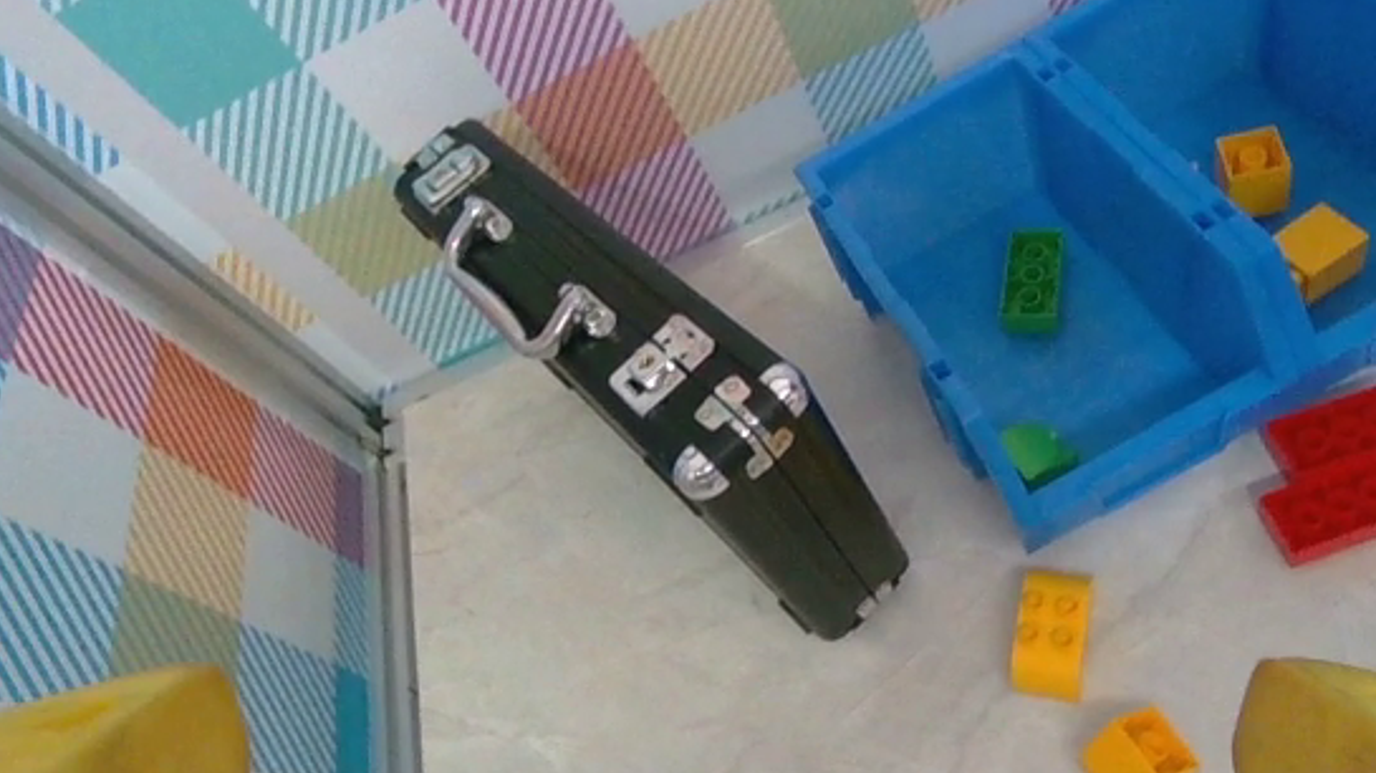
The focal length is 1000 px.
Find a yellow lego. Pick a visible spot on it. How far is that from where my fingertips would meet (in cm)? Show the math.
Where the fingertips would meet: pixel (739, 717), depth ≈ 9.3 cm
Yellow lego: pixel (1056, 602), depth ≈ 48.6 cm
Forward = object depth − fingertip depth = 48.6 − 9.3 = 39.3 cm
Right of the fingertips ≈ 15.9 cm
Down from the fingertips ≈ 9.3 cm
Straight-line distance = √(forward² + right² + down²) = √(39.3² + 15.9² + 9.3²) = 43.4 cm
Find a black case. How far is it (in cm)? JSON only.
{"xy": [720, 415], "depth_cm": 37.6}
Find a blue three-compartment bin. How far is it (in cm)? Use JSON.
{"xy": [1304, 21], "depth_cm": 55.5}
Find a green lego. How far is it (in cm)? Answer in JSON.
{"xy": [1033, 269], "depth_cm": 58.9}
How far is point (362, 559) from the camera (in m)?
0.737
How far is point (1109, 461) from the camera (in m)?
0.476
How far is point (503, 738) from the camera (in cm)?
57.5
